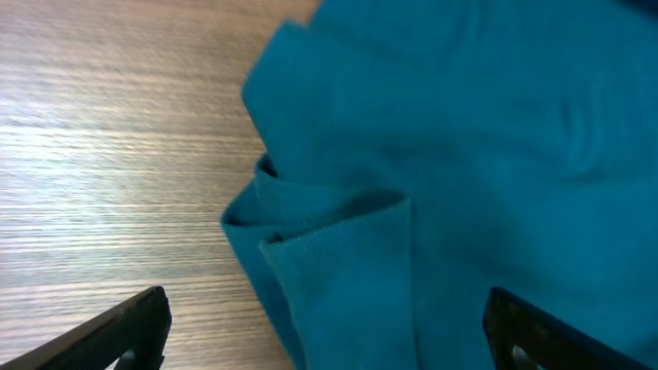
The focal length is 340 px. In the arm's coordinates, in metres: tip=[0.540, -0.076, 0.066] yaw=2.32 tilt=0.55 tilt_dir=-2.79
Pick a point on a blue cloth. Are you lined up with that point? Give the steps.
Blue cloth: at (453, 113)
Where the gripper would land: (293, 260)
Offset right in the picture ≈ 0.092 m
Offset up in the picture ≈ 0.081 m
Picture right, in the arm's axes = (cos(yaw), sin(yaw)) = (cos(2.32), sin(2.32)) = (-0.681, 0.732)
Picture up, in the arm's axes = (-sin(yaw), cos(yaw)) = (-0.732, -0.681)
Move = offset right * picture right + offset up * picture up = 0.092 * (-0.681, 0.732) + 0.081 * (-0.732, -0.681) = (-0.122, 0.012) m
Target = tip + move = (0.540, -0.076) + (-0.122, 0.012) = (0.418, -0.064) m
Distance to move = sqrt((-0.122)^2 + 0.012^2) = 0.123 m
Lined up (within 0.02 m)? 0.123 >= 0.02, so no
